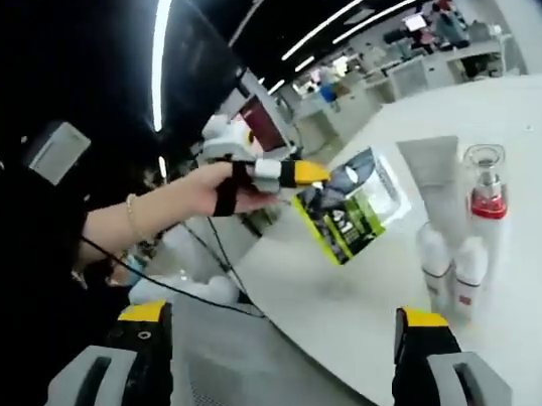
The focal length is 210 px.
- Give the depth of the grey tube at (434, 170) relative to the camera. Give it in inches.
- 5.2in.
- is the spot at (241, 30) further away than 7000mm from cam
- Nope.
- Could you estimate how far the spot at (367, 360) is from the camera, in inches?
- 7.0in.
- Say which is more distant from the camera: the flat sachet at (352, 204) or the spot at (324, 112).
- The spot at (324, 112).
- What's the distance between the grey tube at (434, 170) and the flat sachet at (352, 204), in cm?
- 14.5cm.
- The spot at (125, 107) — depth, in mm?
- 2357mm.
